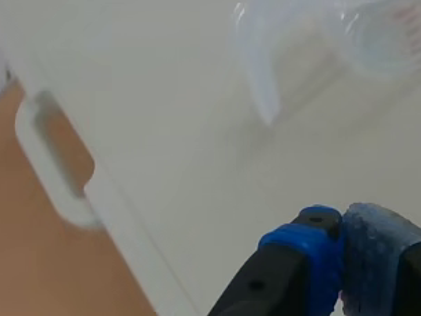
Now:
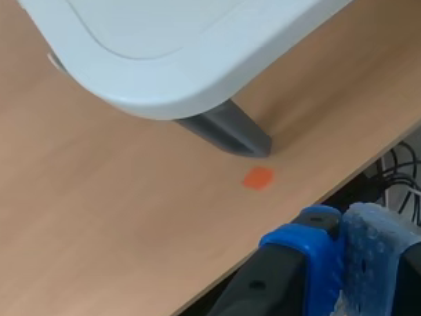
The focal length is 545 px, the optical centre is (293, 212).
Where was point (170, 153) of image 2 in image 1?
out of view
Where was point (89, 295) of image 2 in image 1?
out of view
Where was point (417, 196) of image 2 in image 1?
out of view
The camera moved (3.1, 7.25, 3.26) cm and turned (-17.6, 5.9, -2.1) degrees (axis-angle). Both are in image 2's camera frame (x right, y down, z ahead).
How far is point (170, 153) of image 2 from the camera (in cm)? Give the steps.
Match in image 1: out of view, so can't triangulate
Estimated depth: about 49.3 cm
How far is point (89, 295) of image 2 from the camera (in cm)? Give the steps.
Match in image 1: out of view, so can't triangulate
Estimated depth: about 49.9 cm
